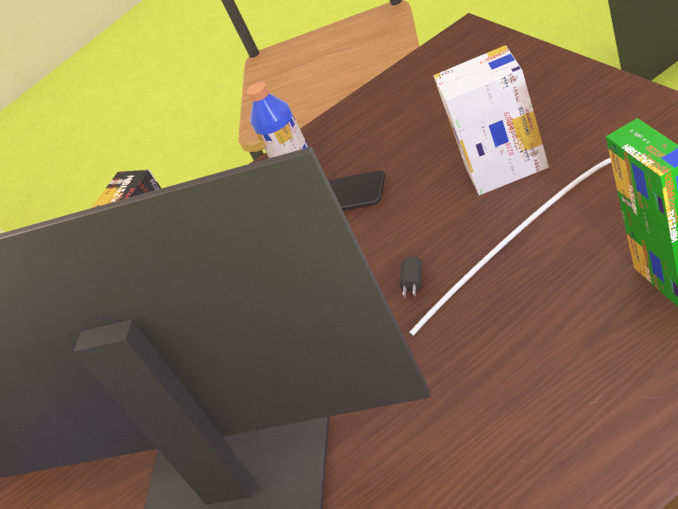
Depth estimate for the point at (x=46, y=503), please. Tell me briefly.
1.093 m, roughly.

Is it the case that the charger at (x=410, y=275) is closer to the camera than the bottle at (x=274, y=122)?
Yes.

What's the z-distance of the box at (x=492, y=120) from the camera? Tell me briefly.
I'd say 1.135 m.

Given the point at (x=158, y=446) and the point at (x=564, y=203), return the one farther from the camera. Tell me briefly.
Looks like the point at (x=564, y=203).

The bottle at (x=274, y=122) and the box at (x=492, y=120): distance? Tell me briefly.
Around 0.350 m.

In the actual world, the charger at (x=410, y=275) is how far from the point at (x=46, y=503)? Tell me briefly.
Around 0.527 m.

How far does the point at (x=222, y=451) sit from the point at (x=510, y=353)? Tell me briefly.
Estimated: 0.333 m.

